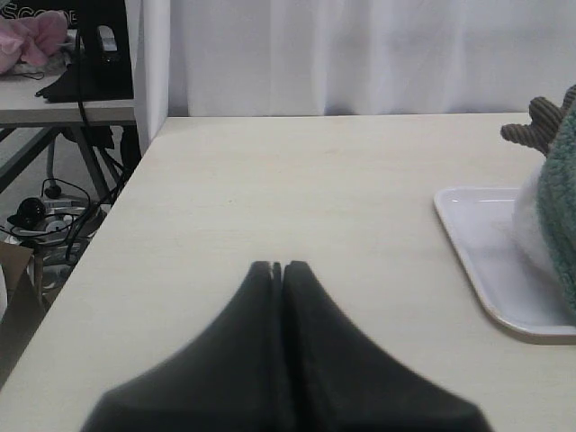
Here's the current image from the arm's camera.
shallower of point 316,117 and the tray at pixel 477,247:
The tray at pixel 477,247
